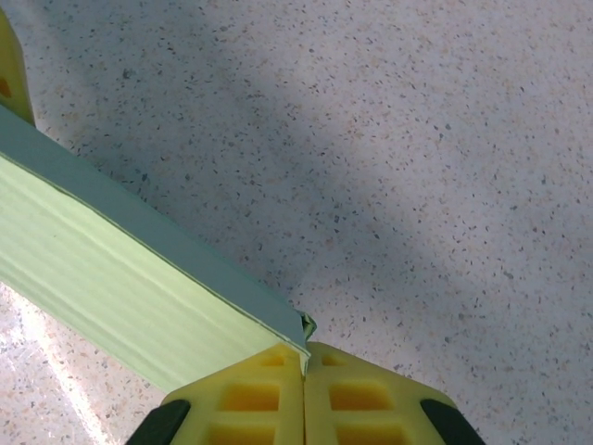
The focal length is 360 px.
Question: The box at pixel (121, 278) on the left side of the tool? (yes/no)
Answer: Yes

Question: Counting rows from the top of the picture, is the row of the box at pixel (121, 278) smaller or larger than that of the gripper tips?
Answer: The row number is smaller for the box at pixel (121, 278).

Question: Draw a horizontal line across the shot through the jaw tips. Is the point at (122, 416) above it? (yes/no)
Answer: No.

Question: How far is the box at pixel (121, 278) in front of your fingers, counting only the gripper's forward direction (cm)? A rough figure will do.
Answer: Around 2 cm forward.

